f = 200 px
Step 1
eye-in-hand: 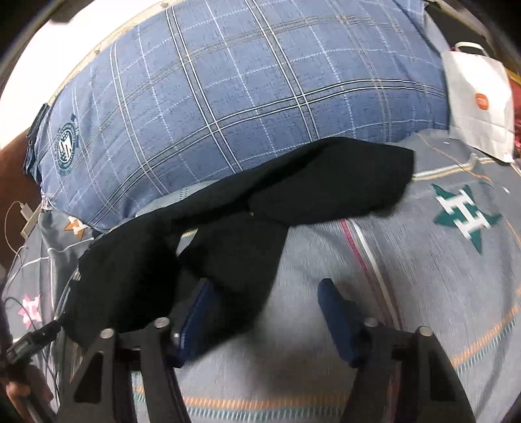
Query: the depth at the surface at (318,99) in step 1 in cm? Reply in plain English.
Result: 28.0 cm from the camera.
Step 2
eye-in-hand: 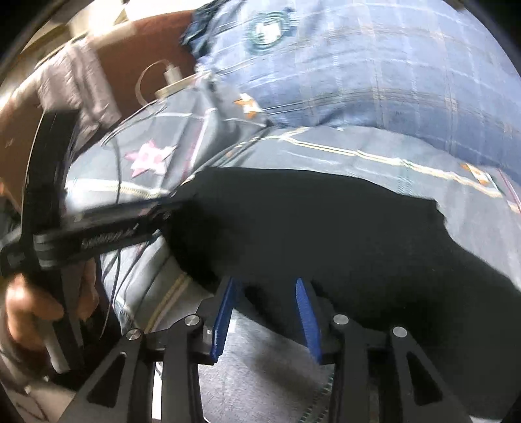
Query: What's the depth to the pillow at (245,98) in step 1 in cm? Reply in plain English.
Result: 28.4 cm or so.
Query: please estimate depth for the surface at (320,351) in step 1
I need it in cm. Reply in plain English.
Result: 11.5 cm, roughly.
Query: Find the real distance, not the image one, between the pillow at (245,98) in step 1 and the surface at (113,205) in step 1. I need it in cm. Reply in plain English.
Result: Around 36.8 cm.
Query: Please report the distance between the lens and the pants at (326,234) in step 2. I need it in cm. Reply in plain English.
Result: 14.3 cm or so.
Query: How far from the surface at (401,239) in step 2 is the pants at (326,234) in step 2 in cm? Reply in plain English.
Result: Estimated: 5.8 cm.
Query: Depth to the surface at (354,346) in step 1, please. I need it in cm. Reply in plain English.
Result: It's about 6.4 cm away.
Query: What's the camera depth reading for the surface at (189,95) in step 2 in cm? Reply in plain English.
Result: 41.4 cm.
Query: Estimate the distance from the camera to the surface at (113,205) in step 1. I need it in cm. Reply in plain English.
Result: Around 37.5 cm.
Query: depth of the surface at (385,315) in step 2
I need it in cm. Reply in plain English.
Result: 9.6 cm.
